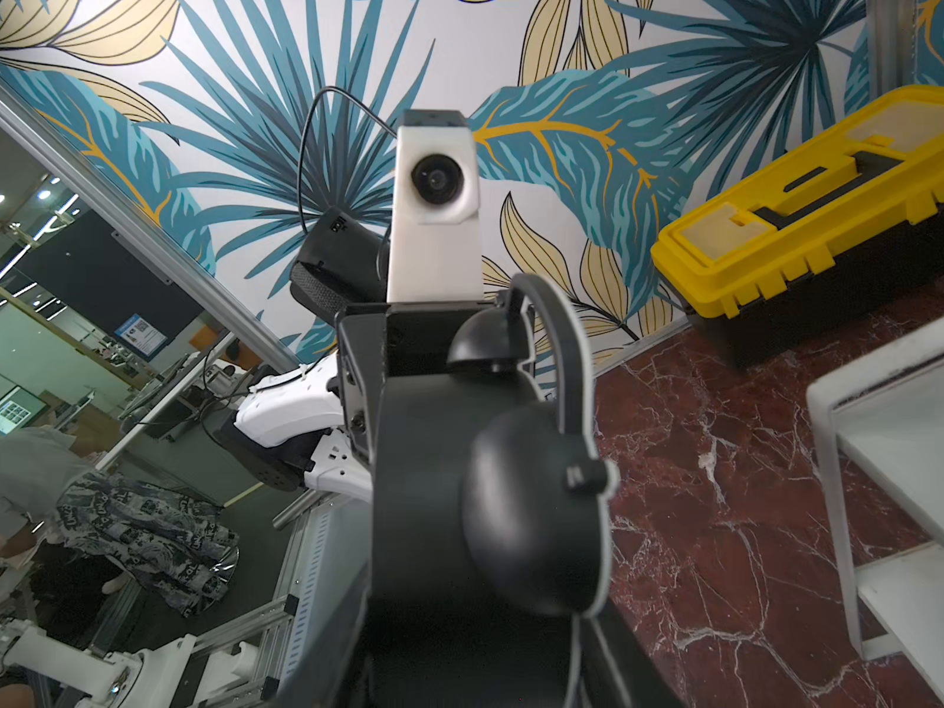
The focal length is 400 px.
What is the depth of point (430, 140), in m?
0.154
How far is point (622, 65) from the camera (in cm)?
53.7
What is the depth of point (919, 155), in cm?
42.4
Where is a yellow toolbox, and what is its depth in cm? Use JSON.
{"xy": [888, 202], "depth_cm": 43.5}
